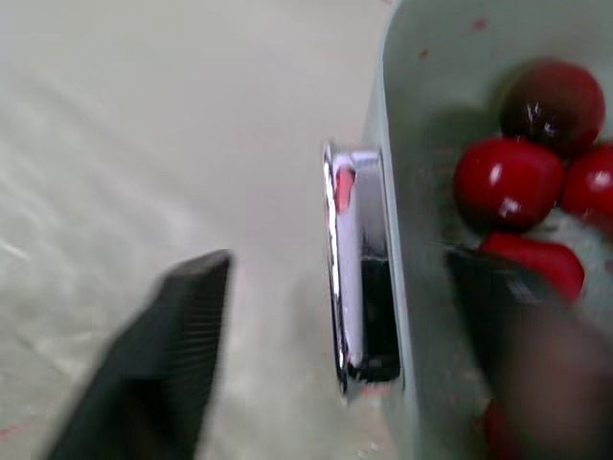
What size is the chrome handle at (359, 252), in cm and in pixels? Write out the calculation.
Real size: about 4.9 cm
Edges: (351, 149), (370, 383)
Size in pixels = sqrt((370 - 351)^2 + (383 - 149)^2) = 235 px
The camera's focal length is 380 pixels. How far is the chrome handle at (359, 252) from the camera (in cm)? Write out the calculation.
Depth = focal length * real size / size in pixels = 380 * 4.9 / 235 = 7.9 cm
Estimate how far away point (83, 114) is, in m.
0.14
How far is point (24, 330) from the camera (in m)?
0.12
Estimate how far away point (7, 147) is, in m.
0.14
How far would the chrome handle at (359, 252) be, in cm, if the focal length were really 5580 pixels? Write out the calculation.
Depth = focal length * real size / size in pixels = 5580 * 4.9 / 235 = 116.3 cm
